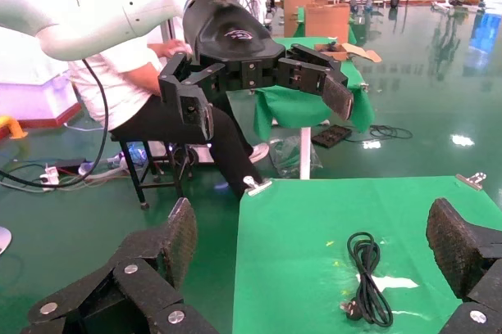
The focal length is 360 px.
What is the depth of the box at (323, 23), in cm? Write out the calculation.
True size ≈ 38.6 cm
Endpoints: (305, 23), (349, 23)
Size in pixels = 349 - 305 = 44 px
Depth = focal length * true size / size in pixels = 360 * 38.6 / 44 = 315.8 cm
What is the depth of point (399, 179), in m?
0.92
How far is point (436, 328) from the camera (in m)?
0.56
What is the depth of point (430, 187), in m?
0.89
